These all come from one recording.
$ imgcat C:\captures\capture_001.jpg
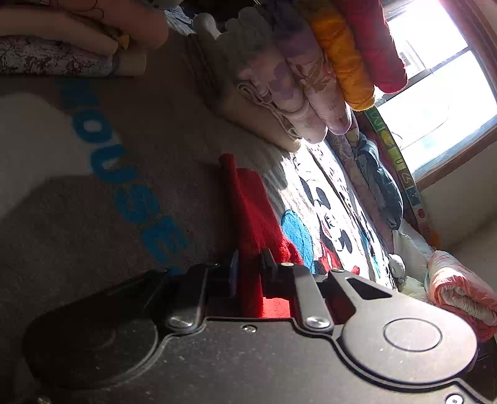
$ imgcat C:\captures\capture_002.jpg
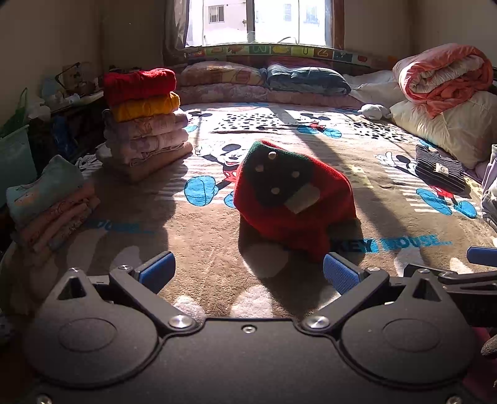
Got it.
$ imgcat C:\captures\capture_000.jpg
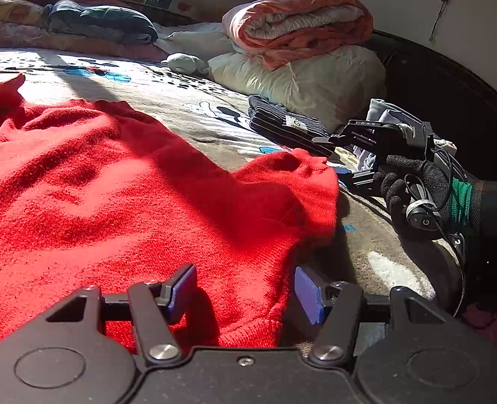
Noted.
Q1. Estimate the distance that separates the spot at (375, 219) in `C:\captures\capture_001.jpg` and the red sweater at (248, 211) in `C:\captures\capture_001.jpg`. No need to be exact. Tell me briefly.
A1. Around 126cm, point to point.

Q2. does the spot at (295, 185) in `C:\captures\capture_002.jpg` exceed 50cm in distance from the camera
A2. no

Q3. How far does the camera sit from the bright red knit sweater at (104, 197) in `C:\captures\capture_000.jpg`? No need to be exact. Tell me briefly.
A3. 18cm or so.

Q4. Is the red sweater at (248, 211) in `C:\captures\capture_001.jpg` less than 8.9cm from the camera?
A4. no

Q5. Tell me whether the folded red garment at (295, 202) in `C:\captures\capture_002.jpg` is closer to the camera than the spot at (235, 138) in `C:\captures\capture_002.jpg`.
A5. yes

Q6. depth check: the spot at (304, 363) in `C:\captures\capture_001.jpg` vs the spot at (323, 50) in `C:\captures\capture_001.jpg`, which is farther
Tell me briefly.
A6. The more distant is the spot at (323, 50) in `C:\captures\capture_001.jpg`.

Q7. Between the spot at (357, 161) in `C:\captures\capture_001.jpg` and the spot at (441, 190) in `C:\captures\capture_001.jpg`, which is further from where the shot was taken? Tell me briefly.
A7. The spot at (441, 190) in `C:\captures\capture_001.jpg` is further.

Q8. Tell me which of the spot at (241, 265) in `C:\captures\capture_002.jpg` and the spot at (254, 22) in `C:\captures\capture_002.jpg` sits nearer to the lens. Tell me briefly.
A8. The spot at (241, 265) in `C:\captures\capture_002.jpg` is closer.

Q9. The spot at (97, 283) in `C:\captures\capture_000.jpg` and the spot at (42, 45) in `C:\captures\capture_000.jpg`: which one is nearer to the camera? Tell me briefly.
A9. That would be the spot at (97, 283) in `C:\captures\capture_000.jpg`.

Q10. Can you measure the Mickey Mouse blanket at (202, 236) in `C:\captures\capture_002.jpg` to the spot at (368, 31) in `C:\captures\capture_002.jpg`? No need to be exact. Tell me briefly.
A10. Around 208cm, point to point.

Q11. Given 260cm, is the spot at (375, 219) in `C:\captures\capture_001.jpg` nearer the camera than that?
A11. yes

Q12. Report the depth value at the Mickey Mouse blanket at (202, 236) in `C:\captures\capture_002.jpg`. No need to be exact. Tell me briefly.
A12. It's 39cm away.

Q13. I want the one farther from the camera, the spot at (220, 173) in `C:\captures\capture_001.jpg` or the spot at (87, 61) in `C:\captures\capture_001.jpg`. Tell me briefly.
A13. The spot at (220, 173) in `C:\captures\capture_001.jpg` is the farther one.

